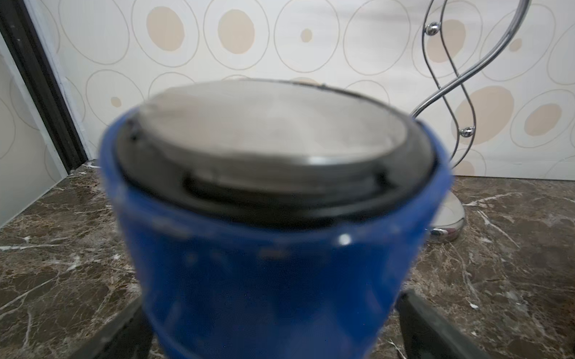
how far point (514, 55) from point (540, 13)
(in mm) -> Estimated: 55 millimetres.
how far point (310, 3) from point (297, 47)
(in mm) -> Estimated: 58 millimetres.
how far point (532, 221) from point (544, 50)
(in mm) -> Estimated: 258 millimetres.
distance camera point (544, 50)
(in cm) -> Close to 40.1 centimetres.
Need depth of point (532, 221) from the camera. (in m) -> Roughly 0.380 metres from the viewpoint.
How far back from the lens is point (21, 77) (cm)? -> Looks like 36.0 centimetres.
